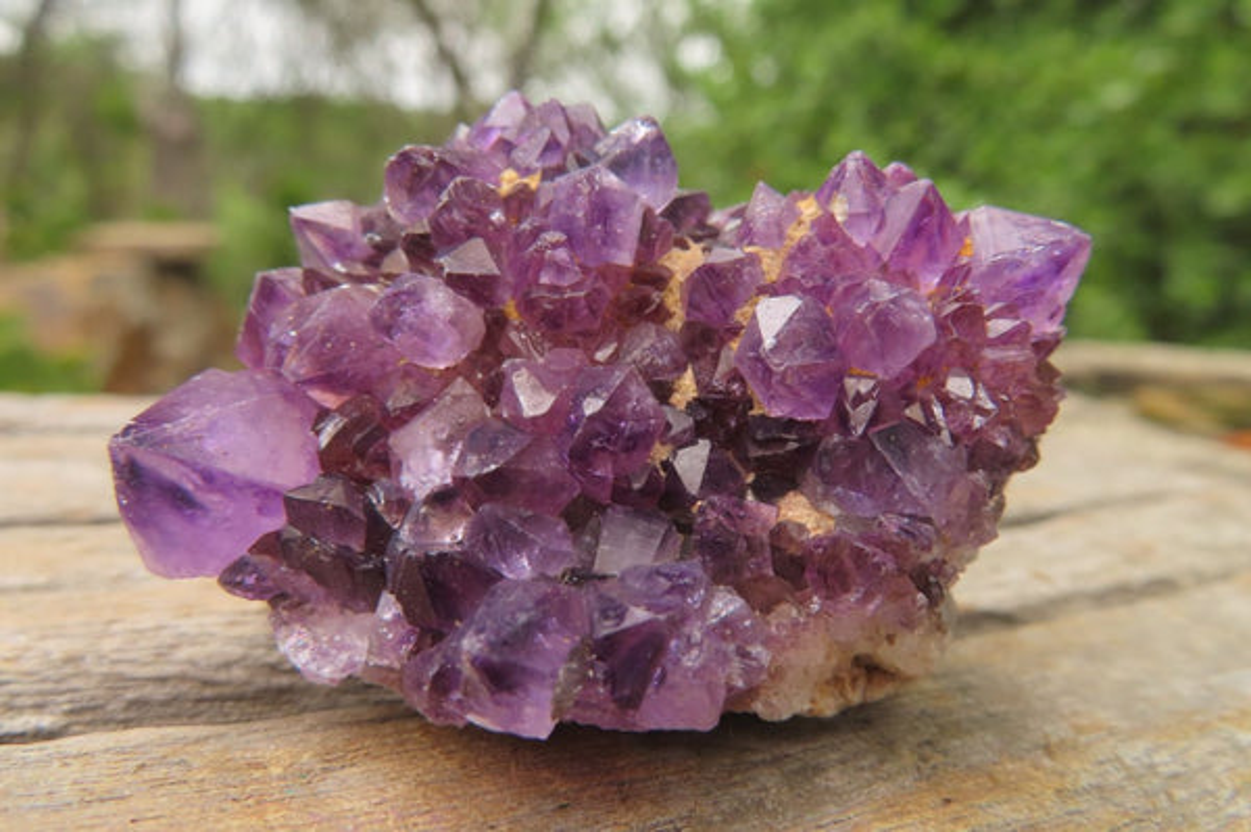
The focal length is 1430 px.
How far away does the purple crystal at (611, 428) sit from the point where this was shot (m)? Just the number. 0.13
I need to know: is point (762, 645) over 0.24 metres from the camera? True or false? false
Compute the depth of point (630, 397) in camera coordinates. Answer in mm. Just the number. 130
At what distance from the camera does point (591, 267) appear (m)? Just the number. 0.14
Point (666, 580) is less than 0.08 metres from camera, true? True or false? false
